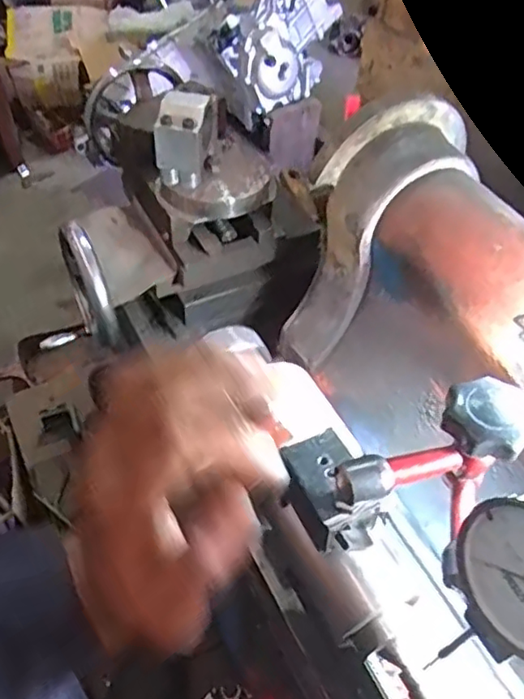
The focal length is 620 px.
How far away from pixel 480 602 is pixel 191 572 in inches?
4.38

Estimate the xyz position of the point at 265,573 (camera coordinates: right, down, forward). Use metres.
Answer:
(0.003, 0.177, 0.481)

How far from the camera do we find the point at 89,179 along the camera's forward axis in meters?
1.782

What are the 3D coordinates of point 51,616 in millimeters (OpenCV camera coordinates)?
(-100, 127, 285)

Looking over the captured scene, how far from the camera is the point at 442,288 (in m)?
0.423

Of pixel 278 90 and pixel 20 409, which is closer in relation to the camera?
pixel 20 409

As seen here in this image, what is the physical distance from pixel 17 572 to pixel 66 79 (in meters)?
1.911

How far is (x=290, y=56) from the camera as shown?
159.8cm

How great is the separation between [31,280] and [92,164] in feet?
1.566

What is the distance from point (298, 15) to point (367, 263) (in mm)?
1398

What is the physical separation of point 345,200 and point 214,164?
17.3 cm

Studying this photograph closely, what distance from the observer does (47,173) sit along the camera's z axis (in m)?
1.832

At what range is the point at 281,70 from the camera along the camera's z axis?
1.606 meters

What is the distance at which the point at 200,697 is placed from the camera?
2.538 ft

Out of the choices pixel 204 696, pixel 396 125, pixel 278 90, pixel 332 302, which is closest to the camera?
pixel 396 125

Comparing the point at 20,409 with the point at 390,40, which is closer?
the point at 390,40

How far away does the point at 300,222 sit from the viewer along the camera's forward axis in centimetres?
71.2

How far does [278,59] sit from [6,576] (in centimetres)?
154.5

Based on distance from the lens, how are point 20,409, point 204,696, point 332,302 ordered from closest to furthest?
point 332,302
point 204,696
point 20,409

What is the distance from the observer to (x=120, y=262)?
644mm

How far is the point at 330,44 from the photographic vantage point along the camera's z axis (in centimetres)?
237.7

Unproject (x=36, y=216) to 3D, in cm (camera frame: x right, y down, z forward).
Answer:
(-65.5, -38.3, 177.4)

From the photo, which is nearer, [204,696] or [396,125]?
[396,125]
